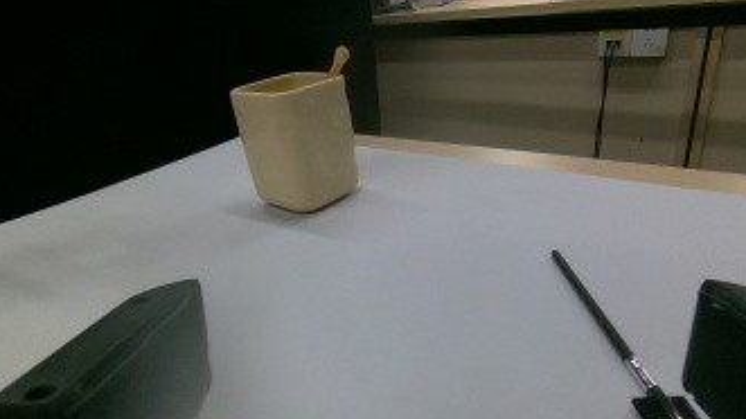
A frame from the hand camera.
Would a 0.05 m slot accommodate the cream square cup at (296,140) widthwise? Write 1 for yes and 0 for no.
0

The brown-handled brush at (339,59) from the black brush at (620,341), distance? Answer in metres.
0.326 m

